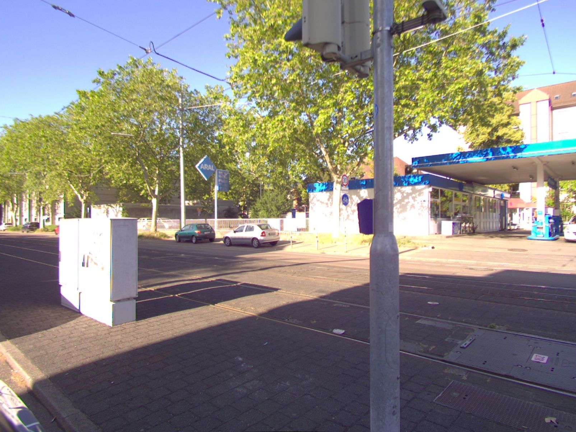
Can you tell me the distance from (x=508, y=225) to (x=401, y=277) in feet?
131

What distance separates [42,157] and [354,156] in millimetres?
35467

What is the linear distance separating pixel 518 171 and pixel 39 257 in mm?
29115

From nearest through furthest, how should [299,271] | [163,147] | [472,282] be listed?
[472,282]
[299,271]
[163,147]

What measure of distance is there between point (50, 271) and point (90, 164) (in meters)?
28.4

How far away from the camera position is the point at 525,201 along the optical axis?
4821 cm

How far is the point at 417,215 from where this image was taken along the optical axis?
23163 millimetres

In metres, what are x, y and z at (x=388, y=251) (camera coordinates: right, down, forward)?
(4.88, 1.65, 17.34)

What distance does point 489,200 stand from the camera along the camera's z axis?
34.7 metres

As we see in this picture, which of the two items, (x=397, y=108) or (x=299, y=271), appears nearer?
(x=397, y=108)

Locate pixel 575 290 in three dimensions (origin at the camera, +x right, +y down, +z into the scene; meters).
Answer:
(5.44, 1.37, 6.80)

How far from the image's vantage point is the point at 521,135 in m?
47.8

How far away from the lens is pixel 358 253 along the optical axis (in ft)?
56.0

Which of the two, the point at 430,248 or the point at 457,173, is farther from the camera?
the point at 457,173

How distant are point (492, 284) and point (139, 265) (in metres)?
6.86

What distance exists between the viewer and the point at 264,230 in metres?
21.3

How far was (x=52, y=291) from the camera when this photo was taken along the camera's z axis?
716 centimetres

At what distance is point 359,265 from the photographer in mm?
11434

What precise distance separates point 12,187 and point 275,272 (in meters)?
68.7

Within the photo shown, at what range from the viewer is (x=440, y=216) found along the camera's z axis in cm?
2446

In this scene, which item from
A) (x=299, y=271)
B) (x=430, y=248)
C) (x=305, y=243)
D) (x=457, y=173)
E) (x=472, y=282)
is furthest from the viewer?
(x=457, y=173)

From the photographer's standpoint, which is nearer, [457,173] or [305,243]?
[305,243]

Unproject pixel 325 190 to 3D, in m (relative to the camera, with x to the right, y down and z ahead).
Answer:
(2.91, -1.93, 27.91)
